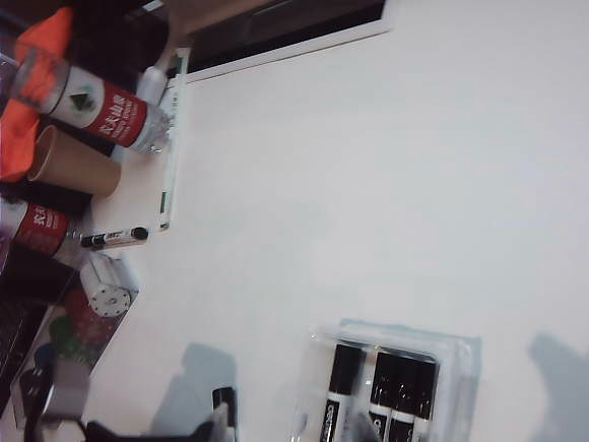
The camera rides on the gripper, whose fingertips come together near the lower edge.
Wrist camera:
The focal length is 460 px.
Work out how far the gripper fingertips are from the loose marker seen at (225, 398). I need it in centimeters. 30.0 cm
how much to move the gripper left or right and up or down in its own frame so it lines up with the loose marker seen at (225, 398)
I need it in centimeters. left: 7.9 cm; down: 22.0 cm
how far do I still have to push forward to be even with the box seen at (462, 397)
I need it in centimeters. 11.8 cm
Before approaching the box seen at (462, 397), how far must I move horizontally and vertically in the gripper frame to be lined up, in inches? right: 3.2 in; down: 5.2 in
